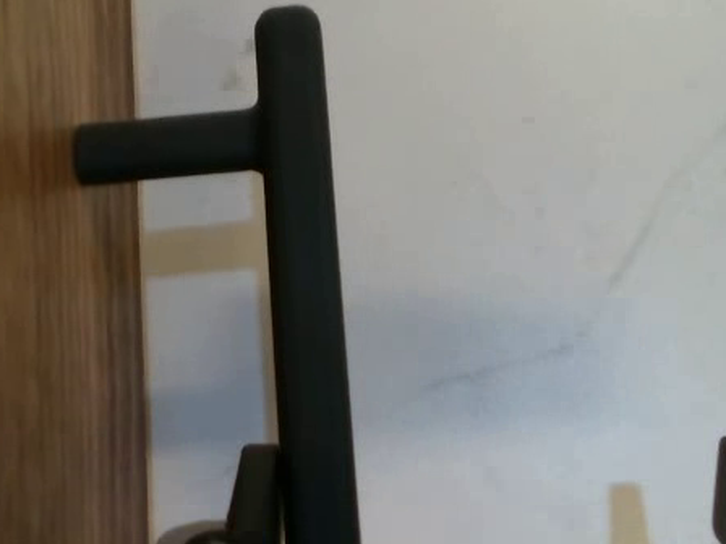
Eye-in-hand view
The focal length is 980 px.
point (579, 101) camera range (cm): 27.9
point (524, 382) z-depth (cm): 26.1
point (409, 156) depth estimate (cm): 27.9
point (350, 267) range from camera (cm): 27.2
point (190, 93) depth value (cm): 28.9
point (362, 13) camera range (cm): 29.1
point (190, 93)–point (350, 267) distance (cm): 7.2
